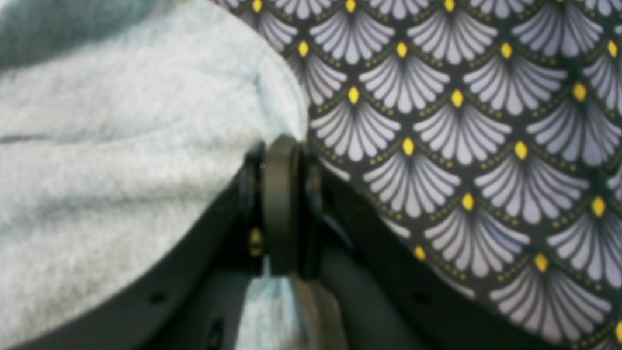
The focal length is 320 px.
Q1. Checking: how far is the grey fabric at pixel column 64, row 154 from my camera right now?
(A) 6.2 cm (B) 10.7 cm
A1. B

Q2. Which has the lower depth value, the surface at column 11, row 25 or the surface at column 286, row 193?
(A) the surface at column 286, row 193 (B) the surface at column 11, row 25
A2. A

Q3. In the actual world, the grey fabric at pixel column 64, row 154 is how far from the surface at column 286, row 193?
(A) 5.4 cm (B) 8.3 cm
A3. B

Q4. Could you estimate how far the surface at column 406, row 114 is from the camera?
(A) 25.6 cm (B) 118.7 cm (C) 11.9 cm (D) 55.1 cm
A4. C

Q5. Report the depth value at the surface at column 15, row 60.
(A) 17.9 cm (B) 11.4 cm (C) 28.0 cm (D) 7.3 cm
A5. B

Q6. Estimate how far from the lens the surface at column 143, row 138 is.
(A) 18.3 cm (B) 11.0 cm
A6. B

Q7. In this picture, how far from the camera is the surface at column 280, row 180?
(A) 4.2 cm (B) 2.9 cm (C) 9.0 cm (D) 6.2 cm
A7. C

